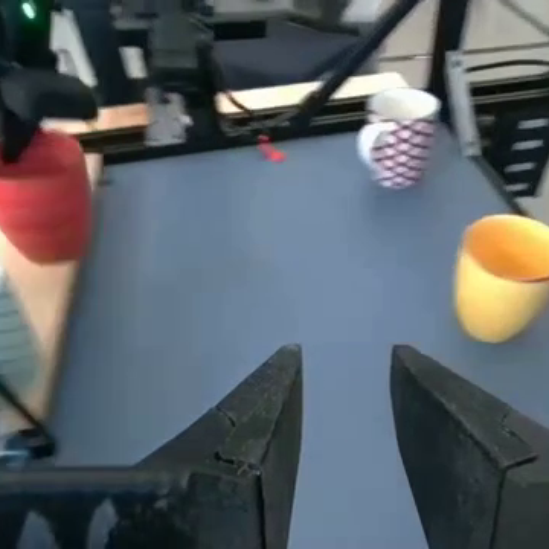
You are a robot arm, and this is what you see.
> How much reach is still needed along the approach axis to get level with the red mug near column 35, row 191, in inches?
13.1
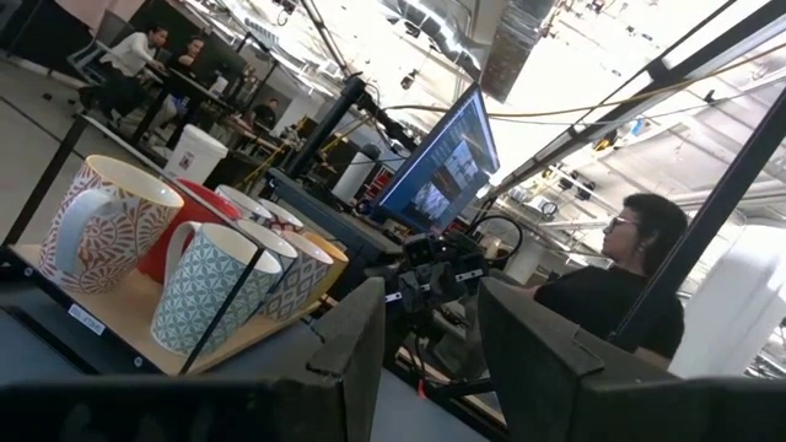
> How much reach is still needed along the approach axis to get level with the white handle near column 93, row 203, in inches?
8.3
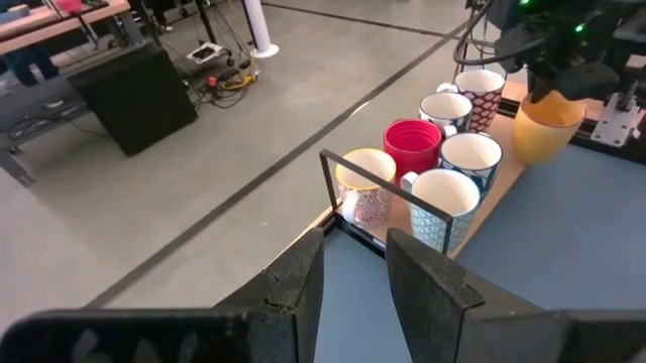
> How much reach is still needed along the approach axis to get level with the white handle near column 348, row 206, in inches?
12.3
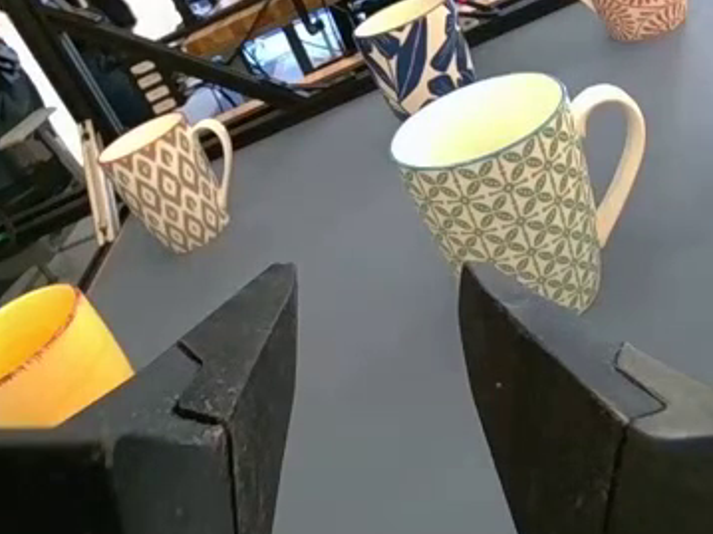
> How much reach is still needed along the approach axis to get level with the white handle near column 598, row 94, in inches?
7.7
